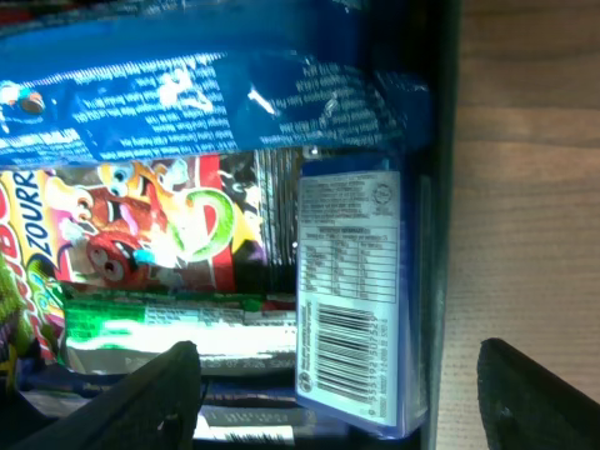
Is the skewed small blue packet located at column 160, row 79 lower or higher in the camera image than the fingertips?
The skewed small blue packet located at column 160, row 79 is higher in the camera image.
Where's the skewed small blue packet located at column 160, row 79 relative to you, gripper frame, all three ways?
4.2 centimeters left, 6.2 centimeters up and 3.2 centimeters forward in the gripper frame.
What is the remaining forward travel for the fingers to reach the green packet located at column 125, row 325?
4.7 centimeters.
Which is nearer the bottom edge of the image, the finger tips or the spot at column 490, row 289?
The finger tips are closer to the bottom edge than the spot at column 490, row 289.
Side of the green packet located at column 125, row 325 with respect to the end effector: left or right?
Going by the photo, left.
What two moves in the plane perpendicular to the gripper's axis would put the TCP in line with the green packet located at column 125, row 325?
In gripper coordinates, pointing the fingers straight at the green packet located at column 125, row 325 calls for a shift of 7.6 centimeters left and 2.4 centimeters down.
